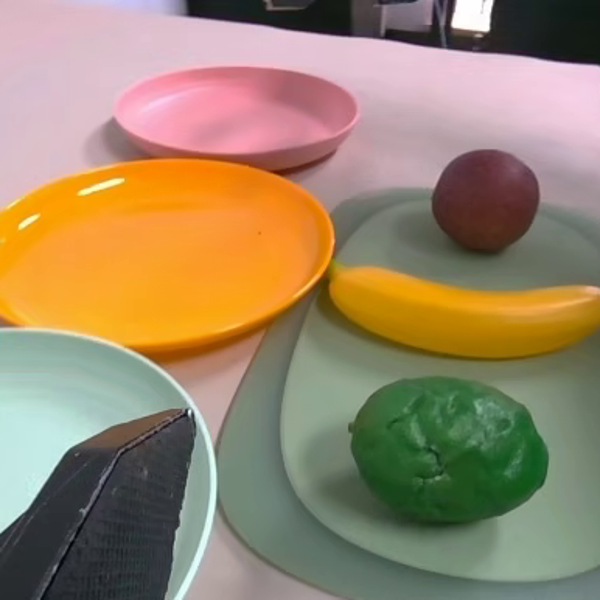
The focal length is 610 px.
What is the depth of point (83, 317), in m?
0.310
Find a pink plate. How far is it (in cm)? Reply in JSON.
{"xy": [263, 117], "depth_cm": 52.6}
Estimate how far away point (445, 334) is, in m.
0.293
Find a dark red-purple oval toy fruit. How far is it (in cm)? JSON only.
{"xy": [484, 201], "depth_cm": 35.0}
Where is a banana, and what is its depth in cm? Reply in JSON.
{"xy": [415, 311], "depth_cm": 29.5}
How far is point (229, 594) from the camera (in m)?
0.204
